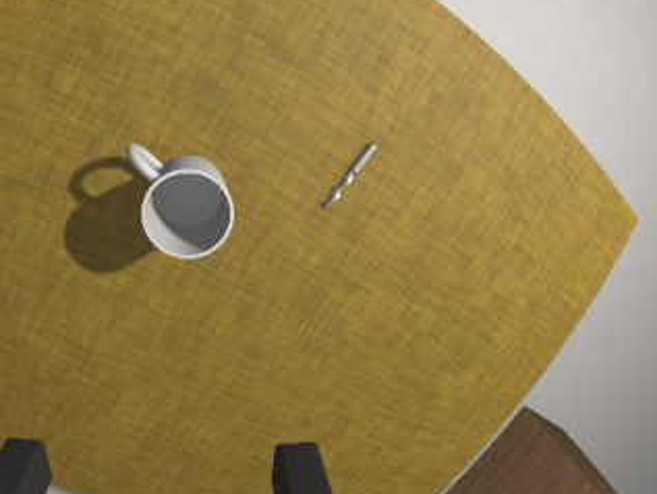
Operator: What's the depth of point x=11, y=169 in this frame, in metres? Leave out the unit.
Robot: 0.384
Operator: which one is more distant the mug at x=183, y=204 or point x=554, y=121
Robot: point x=554, y=121
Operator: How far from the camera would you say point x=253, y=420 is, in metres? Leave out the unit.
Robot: 0.552
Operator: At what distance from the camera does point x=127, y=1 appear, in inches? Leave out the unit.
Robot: 14.7
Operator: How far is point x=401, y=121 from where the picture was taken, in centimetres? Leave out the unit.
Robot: 48.7
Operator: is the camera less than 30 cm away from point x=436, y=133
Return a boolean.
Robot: False
